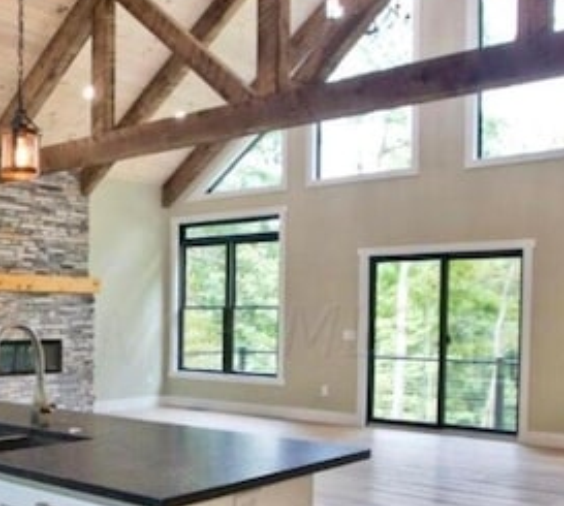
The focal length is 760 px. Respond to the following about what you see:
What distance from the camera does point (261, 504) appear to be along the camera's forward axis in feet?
6.59

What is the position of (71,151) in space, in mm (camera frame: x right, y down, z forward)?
(-2172, -1017, 8056)

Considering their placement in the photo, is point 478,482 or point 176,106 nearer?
point 478,482

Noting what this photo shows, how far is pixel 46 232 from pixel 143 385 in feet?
8.34

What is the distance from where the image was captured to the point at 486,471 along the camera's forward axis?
6.29 m

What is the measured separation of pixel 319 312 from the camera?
30.7 ft

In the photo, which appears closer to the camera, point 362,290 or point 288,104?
point 288,104

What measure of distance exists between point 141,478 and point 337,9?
21.9ft

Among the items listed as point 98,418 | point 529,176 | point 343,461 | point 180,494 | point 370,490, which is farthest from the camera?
point 529,176

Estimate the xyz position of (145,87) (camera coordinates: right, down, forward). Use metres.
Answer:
(-1.63, -1.94, 9.39)

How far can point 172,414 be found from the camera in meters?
9.71

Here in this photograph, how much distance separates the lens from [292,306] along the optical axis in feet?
31.6

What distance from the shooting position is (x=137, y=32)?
28.1ft

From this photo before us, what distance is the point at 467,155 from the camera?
8358 mm

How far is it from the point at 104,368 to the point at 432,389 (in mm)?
4472

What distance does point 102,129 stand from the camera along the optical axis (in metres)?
7.87

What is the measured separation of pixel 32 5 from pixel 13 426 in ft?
19.0

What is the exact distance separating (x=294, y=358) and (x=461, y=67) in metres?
5.15

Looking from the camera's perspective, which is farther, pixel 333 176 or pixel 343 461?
pixel 333 176

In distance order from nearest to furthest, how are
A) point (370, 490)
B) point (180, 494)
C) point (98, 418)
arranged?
point (180, 494) → point (98, 418) → point (370, 490)

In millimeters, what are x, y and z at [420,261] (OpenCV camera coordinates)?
(1574, 115, 8703)

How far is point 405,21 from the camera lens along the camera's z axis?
9.03m

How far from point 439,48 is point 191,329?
501 centimetres
